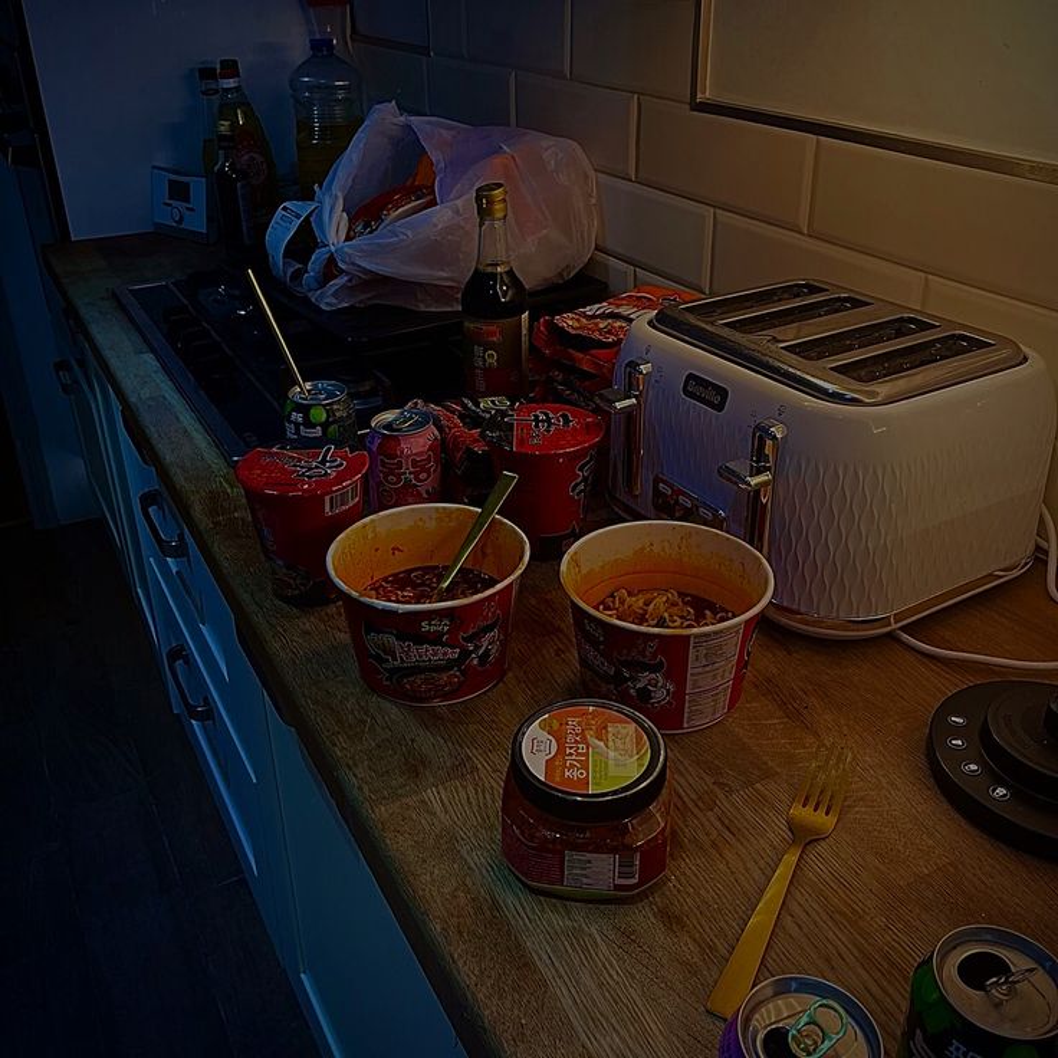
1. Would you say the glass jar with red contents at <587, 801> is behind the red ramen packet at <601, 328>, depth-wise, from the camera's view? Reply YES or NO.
NO
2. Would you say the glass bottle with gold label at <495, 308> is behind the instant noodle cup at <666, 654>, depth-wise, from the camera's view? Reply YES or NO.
YES
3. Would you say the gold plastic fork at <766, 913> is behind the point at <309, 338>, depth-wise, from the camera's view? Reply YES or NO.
NO
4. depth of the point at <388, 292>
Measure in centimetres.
165.1 centimetres from the camera.
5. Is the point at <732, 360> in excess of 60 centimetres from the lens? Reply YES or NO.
YES
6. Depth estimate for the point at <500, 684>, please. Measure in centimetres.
Maybe 114.5 centimetres.
